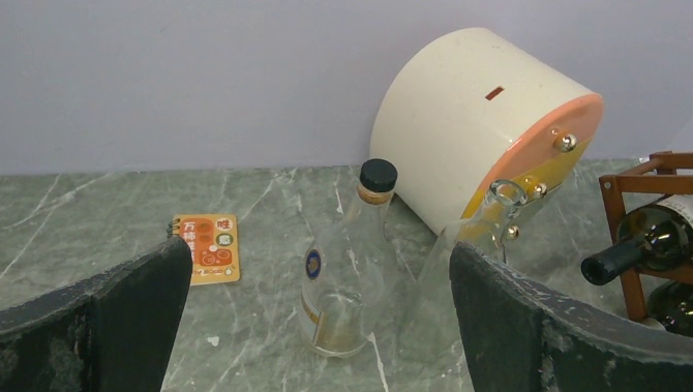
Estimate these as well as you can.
camera depth of point x=628, y=88 (cm) ... 73
spatial distance point x=628, y=88 to point x=231, y=262 (cm) ... 67
measured distance point x=280, y=306 to point x=368, y=125 (cm) ... 30
